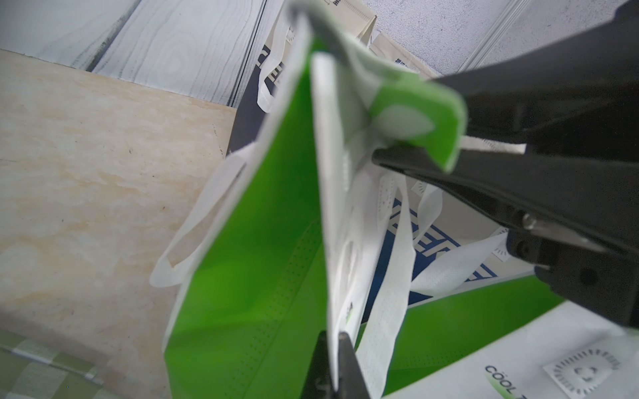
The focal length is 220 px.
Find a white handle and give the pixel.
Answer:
(207, 196)

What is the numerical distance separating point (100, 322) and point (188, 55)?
419mm

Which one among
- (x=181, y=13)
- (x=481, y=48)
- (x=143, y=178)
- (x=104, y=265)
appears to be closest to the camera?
(x=104, y=265)

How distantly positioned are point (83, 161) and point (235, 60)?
30.7 cm

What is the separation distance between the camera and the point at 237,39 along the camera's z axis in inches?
16.61

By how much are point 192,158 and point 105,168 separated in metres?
0.099

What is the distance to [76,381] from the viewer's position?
0.539 feet

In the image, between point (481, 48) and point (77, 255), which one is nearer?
point (77, 255)

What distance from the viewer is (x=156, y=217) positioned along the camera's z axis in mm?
265

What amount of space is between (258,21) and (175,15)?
136mm

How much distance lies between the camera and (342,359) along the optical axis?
0.074 m

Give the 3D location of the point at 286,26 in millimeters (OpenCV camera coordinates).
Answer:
(-44, -188, 241)

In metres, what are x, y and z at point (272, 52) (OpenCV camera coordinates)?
(-0.062, -0.169, 0.253)

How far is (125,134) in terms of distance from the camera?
0.313 m

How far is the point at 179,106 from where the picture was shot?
400 mm

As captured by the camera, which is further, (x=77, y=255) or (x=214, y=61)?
(x=214, y=61)

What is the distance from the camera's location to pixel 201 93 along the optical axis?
452 millimetres

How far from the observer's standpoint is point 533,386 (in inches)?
4.26
